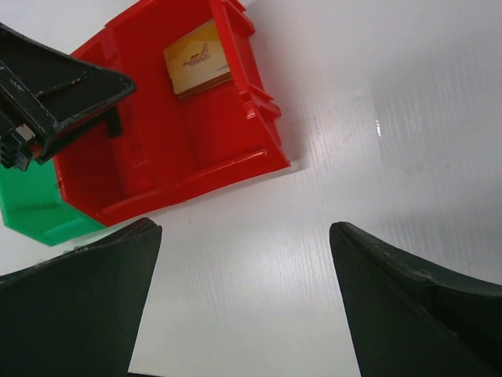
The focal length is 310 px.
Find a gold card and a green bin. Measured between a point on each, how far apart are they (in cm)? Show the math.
Gold card: at (196, 59), depth ≈ 31.2 cm
Green bin: at (35, 211), depth ≈ 39.1 cm
Offset in the image plane ≈ 27.9 cm
Depth offset = 39.1 − 31.2 = 7.9 cm
Straight-line distance = √(offset in the image plane² + depth offset²) = √(27.9² + 7.9²) = 29.0 cm
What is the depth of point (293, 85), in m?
0.29
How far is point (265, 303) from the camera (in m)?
0.32
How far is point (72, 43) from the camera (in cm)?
40.6
